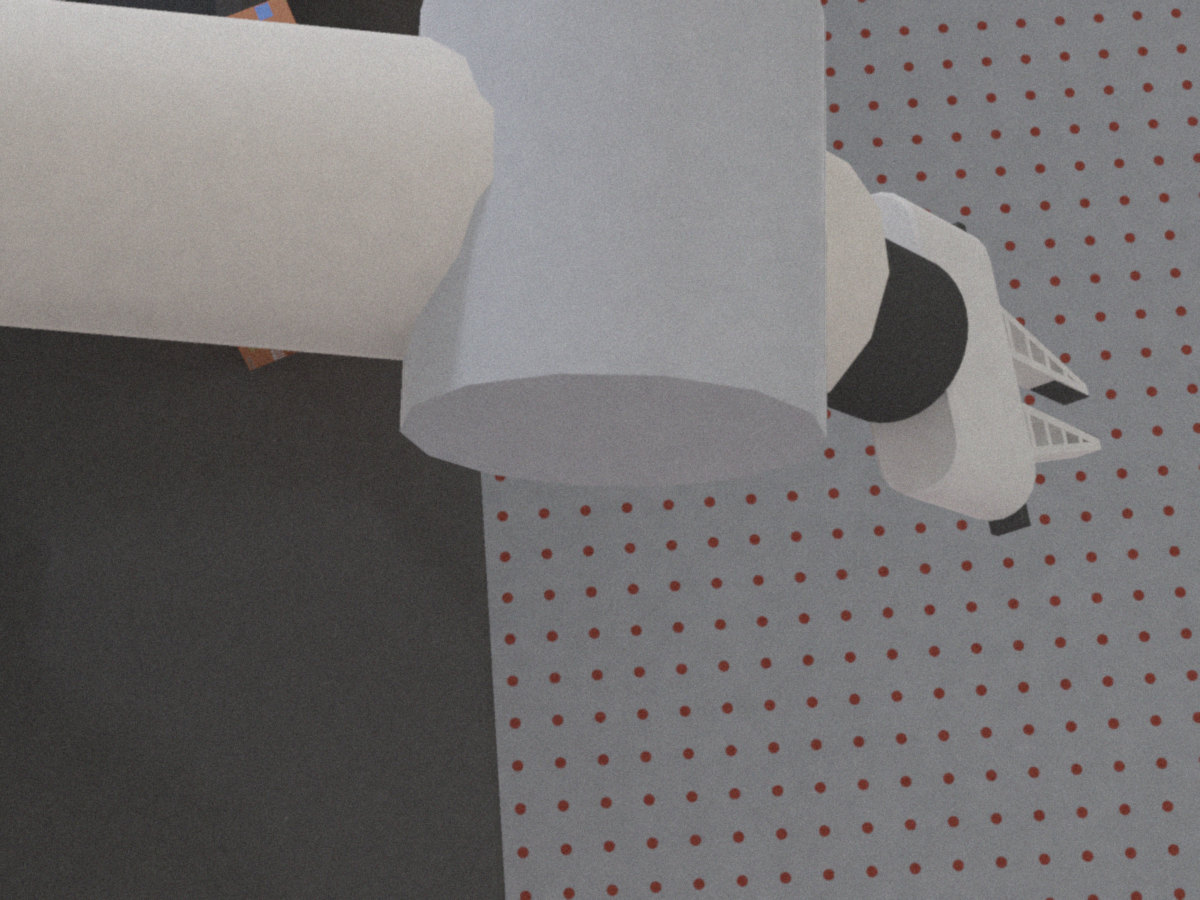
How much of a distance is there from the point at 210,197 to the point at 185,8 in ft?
1.746

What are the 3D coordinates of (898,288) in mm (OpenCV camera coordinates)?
(88, -47, 635)

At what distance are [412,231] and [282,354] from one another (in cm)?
46.0

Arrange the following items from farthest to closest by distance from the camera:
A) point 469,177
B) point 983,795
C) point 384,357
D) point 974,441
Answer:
point 983,795
point 974,441
point 384,357
point 469,177

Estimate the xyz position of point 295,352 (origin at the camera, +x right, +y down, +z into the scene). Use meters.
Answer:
(-0.138, -0.044, 0.981)

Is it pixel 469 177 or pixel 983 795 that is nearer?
pixel 469 177

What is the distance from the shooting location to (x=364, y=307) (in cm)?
53.7

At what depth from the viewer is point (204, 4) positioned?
1024 mm

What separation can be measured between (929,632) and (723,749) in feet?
0.669

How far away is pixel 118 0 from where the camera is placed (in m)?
1.024

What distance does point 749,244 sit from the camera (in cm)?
52.2

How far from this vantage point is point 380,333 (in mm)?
547

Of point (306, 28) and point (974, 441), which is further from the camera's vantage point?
point (974, 441)

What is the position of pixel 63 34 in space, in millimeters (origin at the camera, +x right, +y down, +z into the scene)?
(-132, -102, 531)

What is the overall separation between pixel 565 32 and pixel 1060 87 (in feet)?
5.023

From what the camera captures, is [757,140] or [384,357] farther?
[384,357]

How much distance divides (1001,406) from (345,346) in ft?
0.804

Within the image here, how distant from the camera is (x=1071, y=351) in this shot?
1913 mm

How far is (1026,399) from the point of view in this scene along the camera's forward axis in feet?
6.238

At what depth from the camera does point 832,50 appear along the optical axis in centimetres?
198.8

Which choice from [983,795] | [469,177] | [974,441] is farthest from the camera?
[983,795]

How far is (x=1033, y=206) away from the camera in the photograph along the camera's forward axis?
6.392 ft

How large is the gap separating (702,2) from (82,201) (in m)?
0.159
